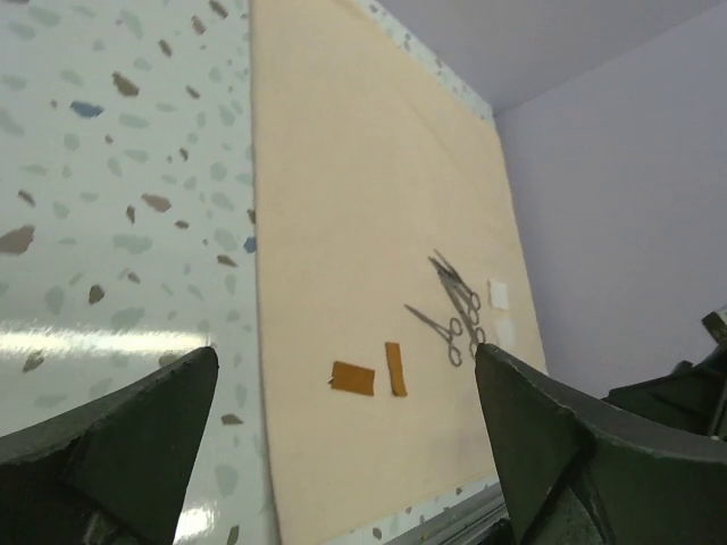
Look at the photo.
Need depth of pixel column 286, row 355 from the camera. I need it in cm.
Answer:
Approximately 36.4 centimeters.
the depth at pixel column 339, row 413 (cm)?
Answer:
Approximately 39.1 centimeters.
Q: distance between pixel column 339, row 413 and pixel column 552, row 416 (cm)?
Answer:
Approximately 32.3 centimeters.
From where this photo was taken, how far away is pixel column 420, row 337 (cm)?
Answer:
Approximately 52.0 centimeters.
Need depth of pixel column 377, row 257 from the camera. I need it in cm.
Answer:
Approximately 49.5 centimeters.
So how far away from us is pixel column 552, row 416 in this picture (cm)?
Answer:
Approximately 8.9 centimeters.
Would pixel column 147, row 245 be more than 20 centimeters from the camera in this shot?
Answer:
Yes.
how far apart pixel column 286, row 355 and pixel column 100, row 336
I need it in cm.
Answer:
Approximately 14.0 centimeters.
